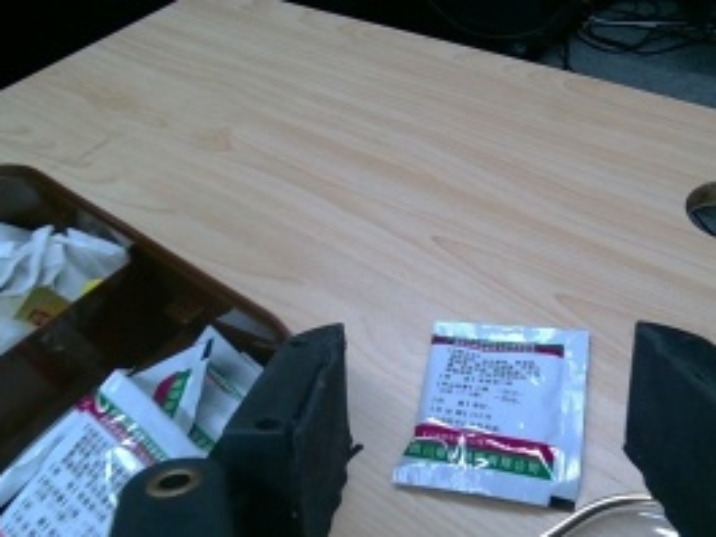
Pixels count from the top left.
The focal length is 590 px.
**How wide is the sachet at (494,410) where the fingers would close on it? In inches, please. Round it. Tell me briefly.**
The sachet at (494,410) is approximately 3 in in width.

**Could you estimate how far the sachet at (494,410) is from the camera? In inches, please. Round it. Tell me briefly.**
The sachet at (494,410) has a depth from the camera of 9 in.

